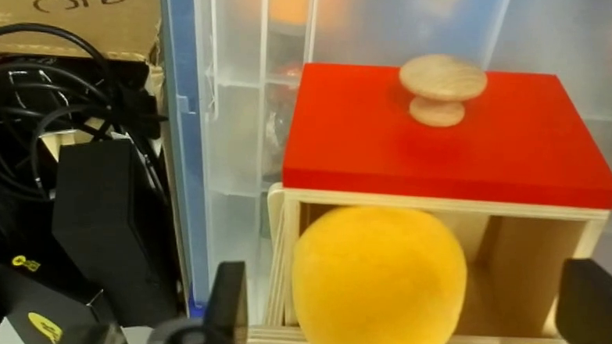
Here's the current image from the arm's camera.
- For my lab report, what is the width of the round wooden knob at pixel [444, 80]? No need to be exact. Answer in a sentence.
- Edge to edge, the round wooden knob at pixel [444, 80] spans 3 cm.
